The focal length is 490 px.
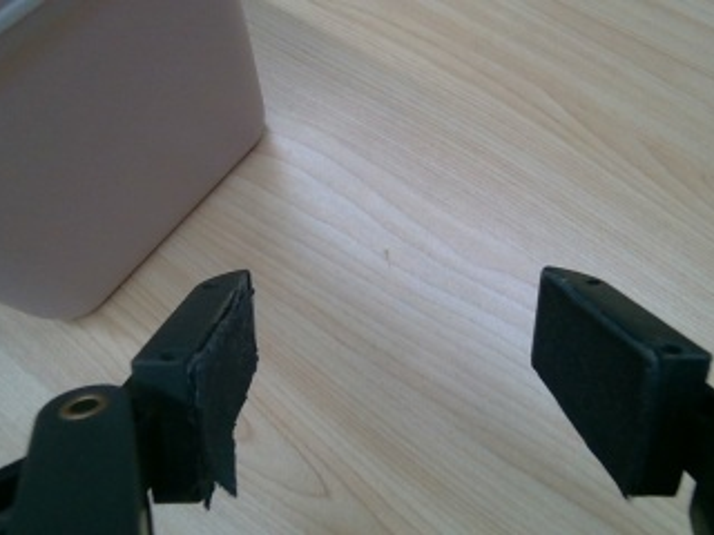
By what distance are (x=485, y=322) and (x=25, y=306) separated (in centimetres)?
19.2

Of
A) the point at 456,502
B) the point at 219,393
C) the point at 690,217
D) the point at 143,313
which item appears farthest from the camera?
the point at 690,217

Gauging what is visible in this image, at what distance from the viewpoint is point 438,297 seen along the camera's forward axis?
22.7cm

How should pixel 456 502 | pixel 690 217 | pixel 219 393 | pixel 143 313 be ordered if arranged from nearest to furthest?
1. pixel 219 393
2. pixel 456 502
3. pixel 143 313
4. pixel 690 217

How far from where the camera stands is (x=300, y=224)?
0.238 metres

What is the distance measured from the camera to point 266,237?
23.5 centimetres

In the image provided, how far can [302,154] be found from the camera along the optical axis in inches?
9.92

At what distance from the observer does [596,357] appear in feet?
0.260

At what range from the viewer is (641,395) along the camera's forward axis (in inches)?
2.68

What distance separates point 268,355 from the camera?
216 mm

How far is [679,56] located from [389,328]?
0.237m

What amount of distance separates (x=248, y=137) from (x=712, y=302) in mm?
236

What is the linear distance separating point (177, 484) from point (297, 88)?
0.776ft

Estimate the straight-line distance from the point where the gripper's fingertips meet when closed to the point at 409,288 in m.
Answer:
0.117

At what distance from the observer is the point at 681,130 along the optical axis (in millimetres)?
262

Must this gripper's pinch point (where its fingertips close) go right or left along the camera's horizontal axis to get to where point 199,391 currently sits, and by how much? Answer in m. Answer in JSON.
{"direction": "left", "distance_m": 0.031}

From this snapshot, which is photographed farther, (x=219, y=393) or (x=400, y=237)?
(x=400, y=237)

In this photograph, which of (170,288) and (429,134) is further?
(429,134)

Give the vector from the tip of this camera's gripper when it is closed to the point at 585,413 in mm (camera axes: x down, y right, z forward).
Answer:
(19, 31, -29)

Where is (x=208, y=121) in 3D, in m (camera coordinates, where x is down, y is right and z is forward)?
(-0.062, -0.063, 0.205)

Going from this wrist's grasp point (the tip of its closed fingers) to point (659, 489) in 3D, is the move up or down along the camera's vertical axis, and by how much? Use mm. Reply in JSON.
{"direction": "down", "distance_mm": 26}

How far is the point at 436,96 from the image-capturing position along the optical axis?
267mm

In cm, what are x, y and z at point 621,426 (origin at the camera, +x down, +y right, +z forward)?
(2.4, 4.0, 7.3)

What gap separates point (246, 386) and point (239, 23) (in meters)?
0.155

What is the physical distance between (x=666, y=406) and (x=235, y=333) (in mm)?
68

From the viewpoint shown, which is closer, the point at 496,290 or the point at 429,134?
the point at 496,290

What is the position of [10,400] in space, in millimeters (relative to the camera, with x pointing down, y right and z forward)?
(58, -151, 209)
